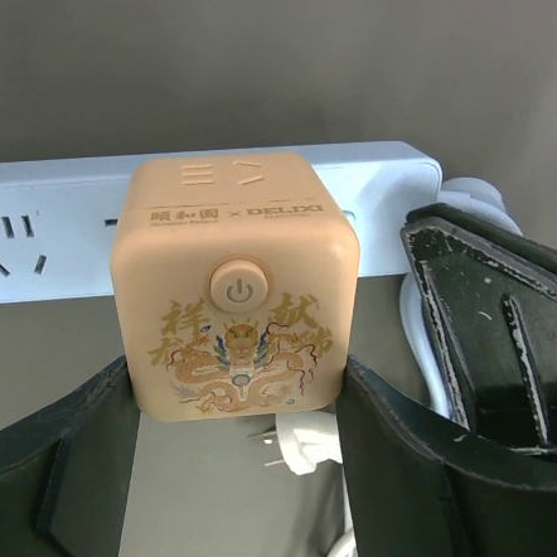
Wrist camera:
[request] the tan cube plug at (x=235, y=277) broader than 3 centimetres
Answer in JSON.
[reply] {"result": true}
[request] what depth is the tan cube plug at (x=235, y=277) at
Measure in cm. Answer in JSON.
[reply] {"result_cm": 10.8}
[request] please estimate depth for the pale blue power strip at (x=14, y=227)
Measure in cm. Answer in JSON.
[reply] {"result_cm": 16.5}
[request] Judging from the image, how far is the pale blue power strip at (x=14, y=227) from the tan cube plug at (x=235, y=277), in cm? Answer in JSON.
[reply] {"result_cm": 9.6}
